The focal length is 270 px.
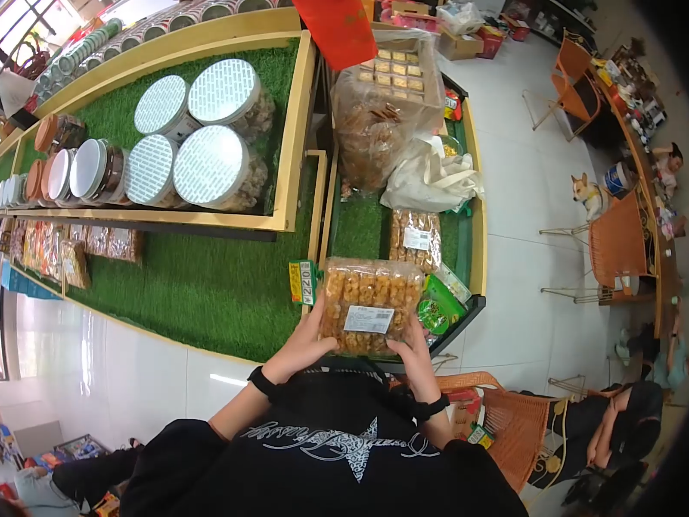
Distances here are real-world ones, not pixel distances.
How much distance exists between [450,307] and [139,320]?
40.90 inches

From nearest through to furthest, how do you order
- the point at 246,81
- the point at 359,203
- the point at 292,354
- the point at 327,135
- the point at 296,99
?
the point at 246,81 → the point at 296,99 → the point at 292,354 → the point at 327,135 → the point at 359,203

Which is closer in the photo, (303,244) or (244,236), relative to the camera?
(244,236)

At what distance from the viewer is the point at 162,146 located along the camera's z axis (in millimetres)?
257

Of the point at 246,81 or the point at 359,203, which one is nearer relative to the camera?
the point at 246,81

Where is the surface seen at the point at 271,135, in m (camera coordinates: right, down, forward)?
(-0.106, -0.184, 0.352)

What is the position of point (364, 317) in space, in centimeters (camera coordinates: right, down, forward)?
(3.7, 10.3, 45.5)

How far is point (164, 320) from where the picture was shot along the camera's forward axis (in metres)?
0.725

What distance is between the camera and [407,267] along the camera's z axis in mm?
446

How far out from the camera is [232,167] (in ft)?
0.835

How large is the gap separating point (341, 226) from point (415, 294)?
1.484ft

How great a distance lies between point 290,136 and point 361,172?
45.0 cm

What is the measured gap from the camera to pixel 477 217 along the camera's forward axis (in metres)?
0.812

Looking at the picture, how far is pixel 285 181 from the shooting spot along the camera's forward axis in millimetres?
312

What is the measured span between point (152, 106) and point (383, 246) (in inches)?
28.32

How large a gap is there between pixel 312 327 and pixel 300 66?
1.289ft

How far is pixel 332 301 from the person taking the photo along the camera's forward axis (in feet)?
1.444

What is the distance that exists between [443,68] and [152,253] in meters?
2.581

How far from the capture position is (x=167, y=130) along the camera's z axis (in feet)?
0.883

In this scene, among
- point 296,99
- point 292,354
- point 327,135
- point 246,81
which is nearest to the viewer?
point 246,81

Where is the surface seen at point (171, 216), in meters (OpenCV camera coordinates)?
(-0.246, -0.059, 0.317)

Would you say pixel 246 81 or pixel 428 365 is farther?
pixel 428 365

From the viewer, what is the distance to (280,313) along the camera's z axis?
0.730 m
